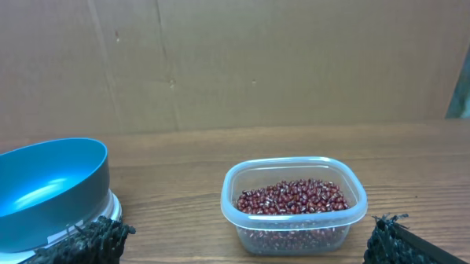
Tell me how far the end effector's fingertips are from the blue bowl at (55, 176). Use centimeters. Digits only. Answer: 39
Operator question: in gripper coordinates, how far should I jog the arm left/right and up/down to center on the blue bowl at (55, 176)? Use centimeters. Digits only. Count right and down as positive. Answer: -28, 13
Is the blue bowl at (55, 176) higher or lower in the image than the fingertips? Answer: higher
